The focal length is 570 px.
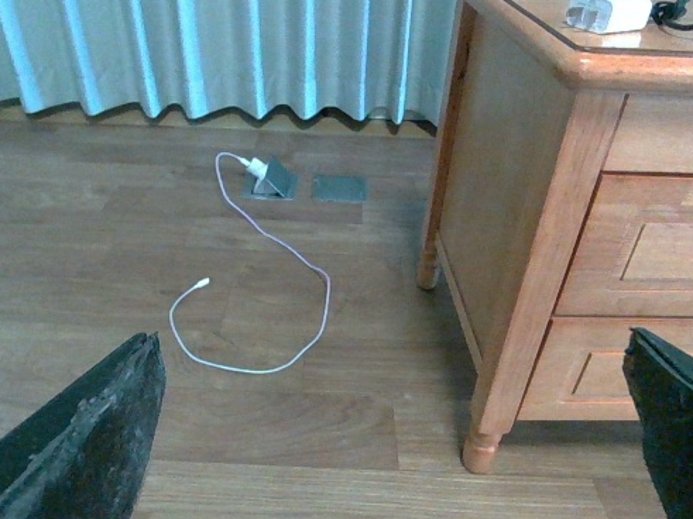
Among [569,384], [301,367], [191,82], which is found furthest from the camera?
[191,82]

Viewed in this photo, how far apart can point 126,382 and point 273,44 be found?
151.4cm

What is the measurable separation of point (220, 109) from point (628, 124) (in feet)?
4.377

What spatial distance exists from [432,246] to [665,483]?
2.834 ft

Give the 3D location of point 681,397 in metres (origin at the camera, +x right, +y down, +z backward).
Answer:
(0.050, 0.021, -0.086)

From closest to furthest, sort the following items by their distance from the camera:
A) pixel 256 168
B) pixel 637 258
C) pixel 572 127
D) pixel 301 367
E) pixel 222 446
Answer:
pixel 572 127 < pixel 637 258 < pixel 222 446 < pixel 301 367 < pixel 256 168

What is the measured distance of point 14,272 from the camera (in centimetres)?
99.0

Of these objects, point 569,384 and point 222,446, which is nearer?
point 569,384

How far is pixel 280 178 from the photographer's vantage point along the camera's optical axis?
4.236ft

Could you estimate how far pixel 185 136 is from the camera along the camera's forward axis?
1.514 meters

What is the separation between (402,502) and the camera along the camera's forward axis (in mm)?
663

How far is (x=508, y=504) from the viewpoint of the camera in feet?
2.182

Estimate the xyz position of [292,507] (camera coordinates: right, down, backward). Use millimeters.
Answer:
(-62, 285, -652)

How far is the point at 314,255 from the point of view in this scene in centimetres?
107.6

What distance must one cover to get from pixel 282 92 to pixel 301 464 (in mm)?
1128

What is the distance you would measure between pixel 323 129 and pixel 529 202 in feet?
3.864

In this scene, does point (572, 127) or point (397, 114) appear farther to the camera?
point (397, 114)

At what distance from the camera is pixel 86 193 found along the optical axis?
1.233m

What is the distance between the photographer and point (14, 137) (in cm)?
146.4

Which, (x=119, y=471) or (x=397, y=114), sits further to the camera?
(x=397, y=114)

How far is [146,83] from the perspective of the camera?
147.1 centimetres

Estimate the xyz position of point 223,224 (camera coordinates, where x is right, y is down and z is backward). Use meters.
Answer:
(-0.253, -0.072, -1.152)

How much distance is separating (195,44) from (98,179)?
17.50 inches
